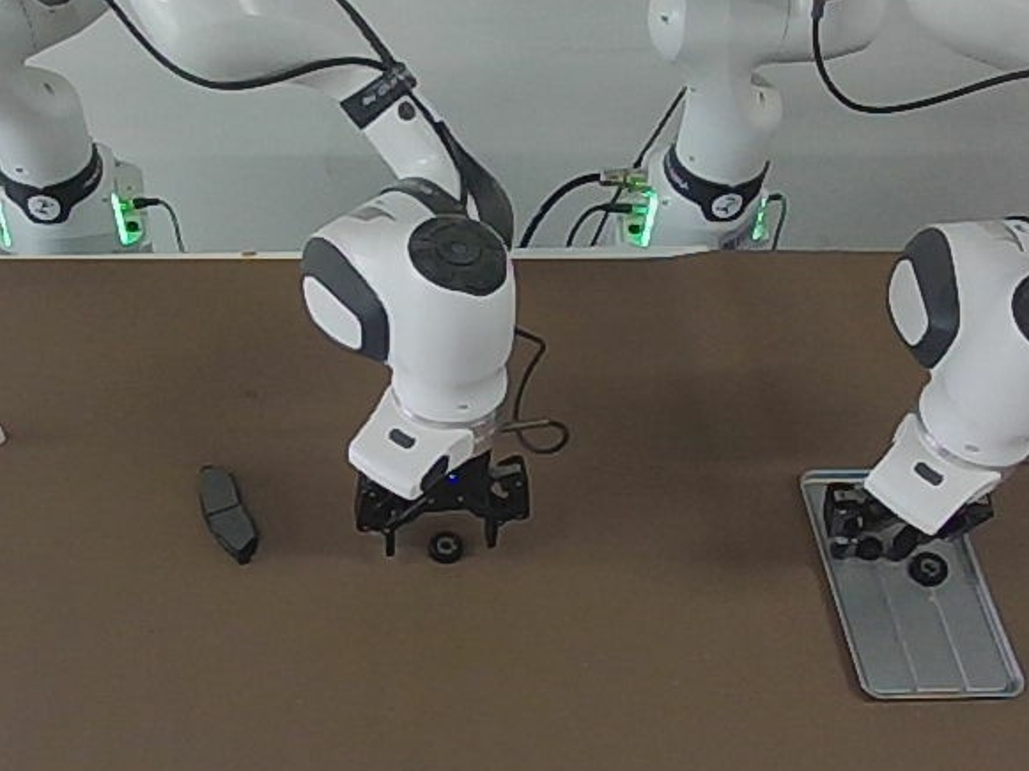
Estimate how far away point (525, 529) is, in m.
1.033
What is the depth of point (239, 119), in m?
1.840
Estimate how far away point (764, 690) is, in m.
0.943
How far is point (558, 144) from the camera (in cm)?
191.5
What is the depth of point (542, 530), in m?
1.033
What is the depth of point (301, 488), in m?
1.057
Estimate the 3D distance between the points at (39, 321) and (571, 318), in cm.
58.2
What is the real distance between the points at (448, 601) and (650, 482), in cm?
24.4
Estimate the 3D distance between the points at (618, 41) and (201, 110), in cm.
69.4
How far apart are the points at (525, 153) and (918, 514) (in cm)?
126.8
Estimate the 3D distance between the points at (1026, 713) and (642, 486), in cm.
38.0
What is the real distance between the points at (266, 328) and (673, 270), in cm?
46.8
